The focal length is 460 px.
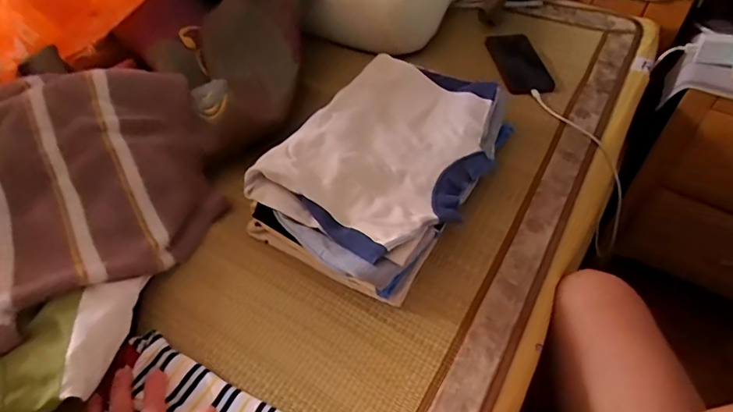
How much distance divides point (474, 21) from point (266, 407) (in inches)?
29.71

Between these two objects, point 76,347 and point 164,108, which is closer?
point 76,347

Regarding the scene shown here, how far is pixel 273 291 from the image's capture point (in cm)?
51.5

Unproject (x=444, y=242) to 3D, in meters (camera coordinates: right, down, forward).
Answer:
(0.097, 0.045, 0.575)

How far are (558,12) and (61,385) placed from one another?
1007mm

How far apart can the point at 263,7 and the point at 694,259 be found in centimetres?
91.4

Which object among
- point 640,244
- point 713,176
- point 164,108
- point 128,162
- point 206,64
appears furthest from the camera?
point 640,244

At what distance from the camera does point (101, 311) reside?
1.478 feet

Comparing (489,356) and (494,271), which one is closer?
(489,356)

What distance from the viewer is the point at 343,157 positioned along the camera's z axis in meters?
0.565

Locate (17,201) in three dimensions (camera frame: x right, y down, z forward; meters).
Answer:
(-0.376, -0.005, 0.501)

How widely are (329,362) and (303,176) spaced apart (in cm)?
20.3

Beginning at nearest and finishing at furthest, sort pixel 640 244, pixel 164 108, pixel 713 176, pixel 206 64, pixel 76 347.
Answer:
pixel 76 347, pixel 164 108, pixel 206 64, pixel 713 176, pixel 640 244

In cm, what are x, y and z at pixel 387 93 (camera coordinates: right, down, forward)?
(3.0, -15.8, 65.0)

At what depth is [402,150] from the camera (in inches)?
23.30

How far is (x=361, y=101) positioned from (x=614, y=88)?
1.397 feet

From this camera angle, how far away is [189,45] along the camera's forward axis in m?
0.736

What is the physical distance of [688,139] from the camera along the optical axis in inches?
31.27

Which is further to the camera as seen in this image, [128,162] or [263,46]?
[263,46]

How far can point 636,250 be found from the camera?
3.086ft

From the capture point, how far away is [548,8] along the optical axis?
0.949m

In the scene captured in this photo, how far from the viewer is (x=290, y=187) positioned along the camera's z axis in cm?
52.4

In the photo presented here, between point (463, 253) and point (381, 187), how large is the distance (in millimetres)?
130
